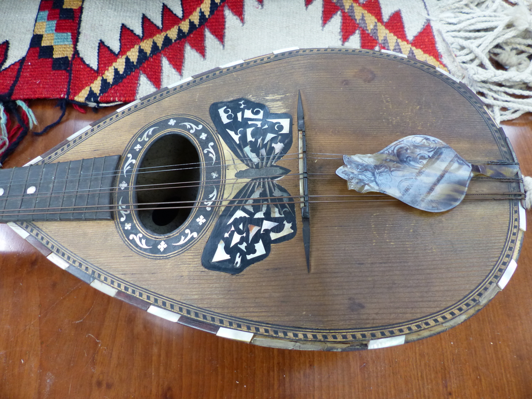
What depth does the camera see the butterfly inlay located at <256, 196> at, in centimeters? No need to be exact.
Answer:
about 20 cm
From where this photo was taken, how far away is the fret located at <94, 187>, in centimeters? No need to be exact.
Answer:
about 21 cm
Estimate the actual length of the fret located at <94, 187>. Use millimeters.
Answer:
about 36 mm
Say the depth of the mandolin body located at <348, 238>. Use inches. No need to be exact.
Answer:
about 7 in
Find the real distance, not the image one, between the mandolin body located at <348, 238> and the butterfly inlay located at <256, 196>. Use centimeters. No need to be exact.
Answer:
about 5 cm
